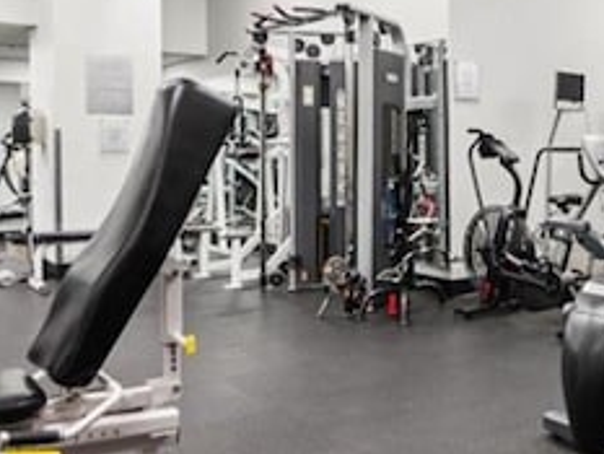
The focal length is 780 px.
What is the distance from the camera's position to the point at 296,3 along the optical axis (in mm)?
9015

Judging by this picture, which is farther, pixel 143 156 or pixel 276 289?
pixel 276 289

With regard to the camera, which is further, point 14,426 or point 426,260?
point 426,260

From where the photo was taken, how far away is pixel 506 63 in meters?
7.00

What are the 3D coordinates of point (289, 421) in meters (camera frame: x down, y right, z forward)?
(0.87, -0.02, 3.73)

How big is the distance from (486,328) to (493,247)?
77cm

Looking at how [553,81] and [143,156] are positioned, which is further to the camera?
[553,81]

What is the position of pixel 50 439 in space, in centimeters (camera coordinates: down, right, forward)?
(54, -62, 232)

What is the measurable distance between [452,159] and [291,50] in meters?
1.75

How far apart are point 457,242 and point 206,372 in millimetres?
3032

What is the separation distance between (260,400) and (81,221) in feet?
15.0

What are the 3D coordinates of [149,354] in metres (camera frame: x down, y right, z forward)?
(0.75, -0.85, 5.18)

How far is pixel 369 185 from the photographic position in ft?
19.4

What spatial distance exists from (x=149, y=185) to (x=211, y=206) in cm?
674

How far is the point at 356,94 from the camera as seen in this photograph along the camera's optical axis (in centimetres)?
606

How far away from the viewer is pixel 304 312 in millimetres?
6119

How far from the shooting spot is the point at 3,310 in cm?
684

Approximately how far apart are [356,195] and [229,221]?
8.95ft

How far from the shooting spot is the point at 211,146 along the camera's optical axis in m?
2.26

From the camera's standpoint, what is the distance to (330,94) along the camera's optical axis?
693 centimetres

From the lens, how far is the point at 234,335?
5.46 metres
